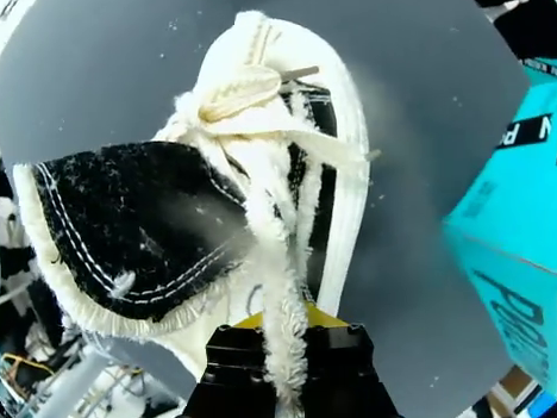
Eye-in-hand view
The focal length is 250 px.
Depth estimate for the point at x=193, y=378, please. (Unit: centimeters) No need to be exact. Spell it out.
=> Twenty-five centimetres
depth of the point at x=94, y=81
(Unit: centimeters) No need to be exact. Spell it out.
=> Twenty centimetres
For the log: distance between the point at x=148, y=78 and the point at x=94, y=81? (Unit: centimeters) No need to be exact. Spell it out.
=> Eight centimetres
